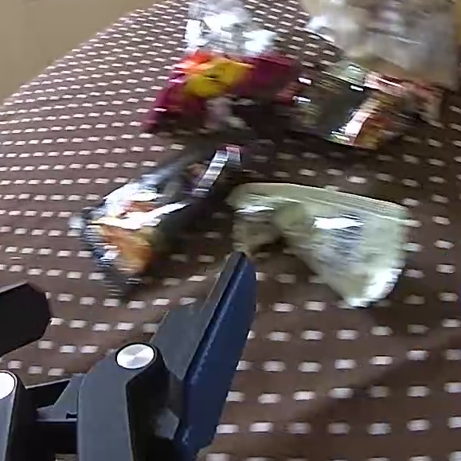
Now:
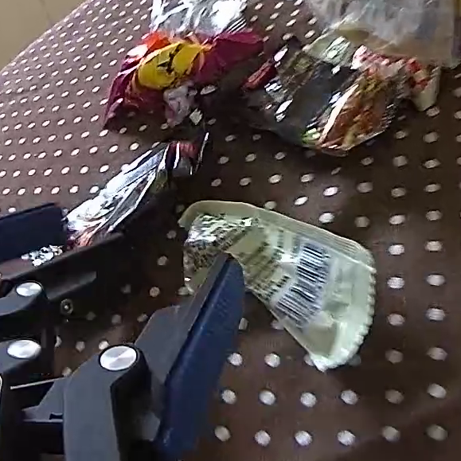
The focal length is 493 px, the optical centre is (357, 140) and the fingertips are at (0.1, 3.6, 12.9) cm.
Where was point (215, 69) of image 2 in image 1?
[254, 84]
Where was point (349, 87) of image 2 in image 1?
[366, 102]
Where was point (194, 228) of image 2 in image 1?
[243, 202]
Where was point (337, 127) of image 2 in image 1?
[361, 131]
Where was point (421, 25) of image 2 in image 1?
[428, 55]
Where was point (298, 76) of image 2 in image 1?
[323, 92]
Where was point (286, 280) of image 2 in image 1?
[325, 240]
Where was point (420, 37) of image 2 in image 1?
[427, 64]
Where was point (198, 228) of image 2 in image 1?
[247, 203]
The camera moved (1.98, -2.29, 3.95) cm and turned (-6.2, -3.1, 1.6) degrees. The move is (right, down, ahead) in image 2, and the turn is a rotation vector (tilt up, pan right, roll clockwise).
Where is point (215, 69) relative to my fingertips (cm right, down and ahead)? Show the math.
In image 1: (254, 84)
Lens distortion: small
Corrected for the turn = (254, 84) rotated by (6.2, 3.1, -1.6) degrees = (278, 32)
Shift in x = 278 - 215 = 63 px
Pixels from centre = 278 - 357 = -79 px
Depth = (focal length · move right - pixels from centre · move ahead) / shift = (493 · 1.98 - (-79) · 3.95) / 63 = (976.14 - (-312.05)) / 63 = 1288.19 / 63 = 20.4 cm
Right of the camera ≈ -6.2 cm
Down from the camera ≈ -3.1 cm
From the fingertips = (right, down, depth) - fingertips = (-6.2, -3.1, 20.4) - (0.1, 3.6, 12.9) = (-6.3, -6.7, 7.5) cm
Between the fingers? no
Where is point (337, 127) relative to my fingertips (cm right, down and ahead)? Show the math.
In image 1: (361, 131)
Lens distortion: small
Corrected for the turn = (361, 131) rotated by (6.2, 3.1, -1.6) degrees = (387, 77)
Shift in x = 387 - 337 = 50 px
Pixels from centre = 387 - 357 = 30 px
Depth = (focal length · move right - pixels from centre · move ahead) / shift = (493 · 1.98 - 30 · 3.95) / 50 = (976.14 - 118.5) / 50 = 857.64 / 50 = 17.2 cm
Right of the camera = (x - centre x) · depth / focal length = (337 - 357) · 17.2 / 493 = -0.7 cm
Down from the camera = (y - centre y) · depth / focal length = (127 - 140) · 17.2 / 493 = -0.5 cm
From the fingertips = (right, down, depth) - fingertips = (-0.7, -0.5, 17.2) - (0.1, 3.6, 12.9) = (-0.8, -4.1, 4.3) cm
Between the fingers? no
